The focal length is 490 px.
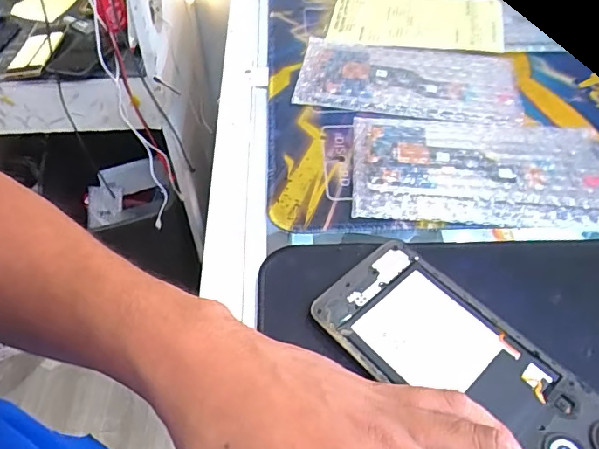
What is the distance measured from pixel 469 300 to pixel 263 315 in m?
0.12

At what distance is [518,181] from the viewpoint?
1.043ft

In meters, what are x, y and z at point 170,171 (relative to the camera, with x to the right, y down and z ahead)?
(-0.281, -0.115, 1.060)

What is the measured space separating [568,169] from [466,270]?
0.11 metres

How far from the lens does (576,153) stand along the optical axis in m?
0.33

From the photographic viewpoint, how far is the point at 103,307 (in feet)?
0.75

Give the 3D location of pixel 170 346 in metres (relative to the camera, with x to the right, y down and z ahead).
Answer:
(-0.057, 0.054, 0.215)

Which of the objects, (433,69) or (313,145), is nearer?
(313,145)

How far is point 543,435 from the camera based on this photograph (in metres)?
0.22

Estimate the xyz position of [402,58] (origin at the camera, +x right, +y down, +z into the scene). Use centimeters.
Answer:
(8.5, -13.7, 40.1)

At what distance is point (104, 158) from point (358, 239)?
0.84 metres

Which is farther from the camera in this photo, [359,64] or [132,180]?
[132,180]

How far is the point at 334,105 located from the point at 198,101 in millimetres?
981

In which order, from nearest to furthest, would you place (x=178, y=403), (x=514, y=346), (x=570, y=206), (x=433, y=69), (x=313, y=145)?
(x=178, y=403) → (x=514, y=346) → (x=570, y=206) → (x=313, y=145) → (x=433, y=69)

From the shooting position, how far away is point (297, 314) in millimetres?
269

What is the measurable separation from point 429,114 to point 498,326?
172 millimetres

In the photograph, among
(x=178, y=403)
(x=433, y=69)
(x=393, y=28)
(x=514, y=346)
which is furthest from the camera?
(x=393, y=28)

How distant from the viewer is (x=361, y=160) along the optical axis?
336 millimetres

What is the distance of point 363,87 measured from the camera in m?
0.38

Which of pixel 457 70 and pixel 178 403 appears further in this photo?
pixel 457 70

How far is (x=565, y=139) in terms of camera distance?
34.2 cm

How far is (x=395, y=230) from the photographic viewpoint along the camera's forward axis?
0.31 metres

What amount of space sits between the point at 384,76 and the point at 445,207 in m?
0.14
